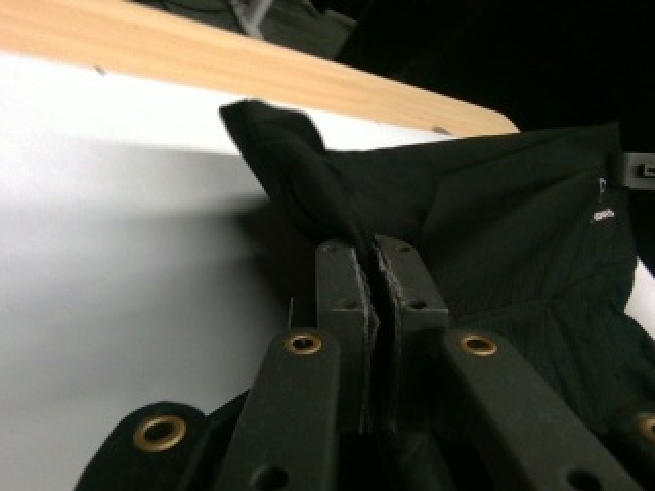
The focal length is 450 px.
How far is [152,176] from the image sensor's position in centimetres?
18.7

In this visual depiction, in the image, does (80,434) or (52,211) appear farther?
(52,211)

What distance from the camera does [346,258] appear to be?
0.341 feet

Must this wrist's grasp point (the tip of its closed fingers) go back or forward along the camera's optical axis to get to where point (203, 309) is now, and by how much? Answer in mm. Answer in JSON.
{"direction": "forward", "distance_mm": 53}

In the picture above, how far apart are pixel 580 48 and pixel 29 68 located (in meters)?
1.333

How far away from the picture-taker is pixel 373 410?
0.083 meters

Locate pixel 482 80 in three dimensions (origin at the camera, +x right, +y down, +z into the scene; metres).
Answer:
(0.504, -0.538, 1.450)

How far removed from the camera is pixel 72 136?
0.175 metres

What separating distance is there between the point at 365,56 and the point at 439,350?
5.317 feet

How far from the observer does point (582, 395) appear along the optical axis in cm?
27.3

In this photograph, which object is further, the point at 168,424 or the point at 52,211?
the point at 52,211

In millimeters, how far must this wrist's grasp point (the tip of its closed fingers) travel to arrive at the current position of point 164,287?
84

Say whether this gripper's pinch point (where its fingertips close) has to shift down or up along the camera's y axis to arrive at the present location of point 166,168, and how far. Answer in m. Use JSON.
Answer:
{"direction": "up", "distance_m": 0.041}

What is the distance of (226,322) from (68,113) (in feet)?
0.352

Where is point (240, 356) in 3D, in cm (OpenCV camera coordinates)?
(-3.2, 4.2, 16.5)

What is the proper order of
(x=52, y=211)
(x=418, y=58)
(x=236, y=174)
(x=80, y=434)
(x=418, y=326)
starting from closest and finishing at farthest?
(x=418, y=326), (x=80, y=434), (x=52, y=211), (x=236, y=174), (x=418, y=58)

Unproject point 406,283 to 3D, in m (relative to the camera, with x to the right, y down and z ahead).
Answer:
(0.016, 0.008, 0.089)

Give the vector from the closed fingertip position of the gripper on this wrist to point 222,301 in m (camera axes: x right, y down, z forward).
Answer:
(-0.050, 0.014, 0.060)

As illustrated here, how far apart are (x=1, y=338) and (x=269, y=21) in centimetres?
204.8

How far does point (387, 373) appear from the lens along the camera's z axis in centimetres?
8.3

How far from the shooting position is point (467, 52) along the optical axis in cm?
147.7

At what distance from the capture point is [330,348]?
0.230 ft

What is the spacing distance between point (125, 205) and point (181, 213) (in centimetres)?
2.2

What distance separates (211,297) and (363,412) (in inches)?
4.16

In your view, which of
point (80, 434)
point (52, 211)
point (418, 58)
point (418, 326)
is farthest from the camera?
point (418, 58)

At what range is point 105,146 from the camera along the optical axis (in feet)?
0.596

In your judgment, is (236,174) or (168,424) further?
(236,174)
